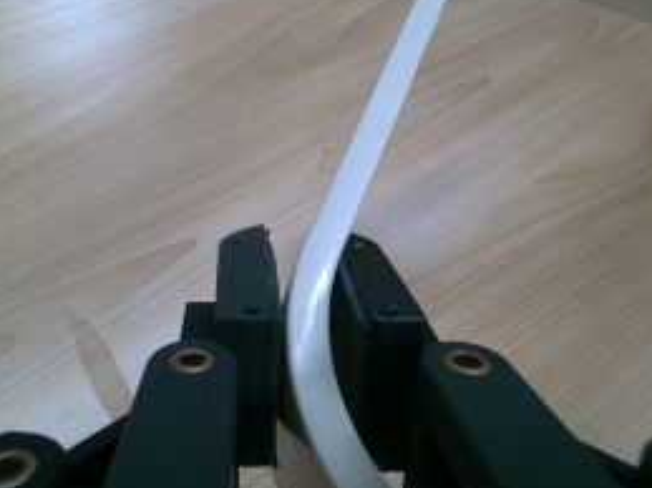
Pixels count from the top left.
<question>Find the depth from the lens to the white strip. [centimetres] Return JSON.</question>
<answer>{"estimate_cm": 9.7}</answer>
